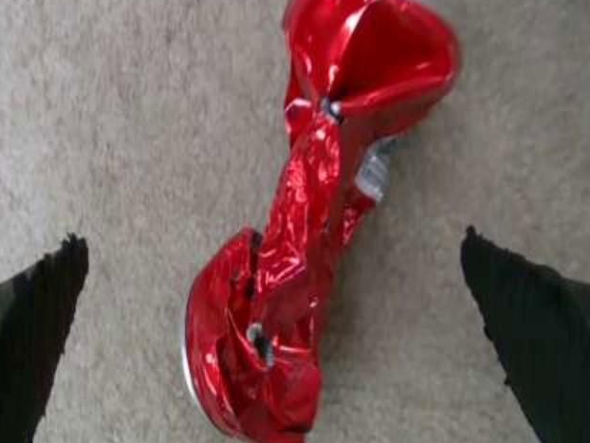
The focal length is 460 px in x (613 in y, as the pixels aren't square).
How much distance separates the camera from the spot at <485, 2>?
A) 14 inches
B) 21 inches
C) 6 inches
D) 10 inches
C
Give the 3D distance separating the crushed red can at <316, 207> and the floor at <67, 103>.
A) 4 inches
B) 7 inches
C) 11 inches
B
I'm wondering how far the spot at <323, 186> is from the spot at <444, 267>.
A) 1 inch
B) 2 inches
B
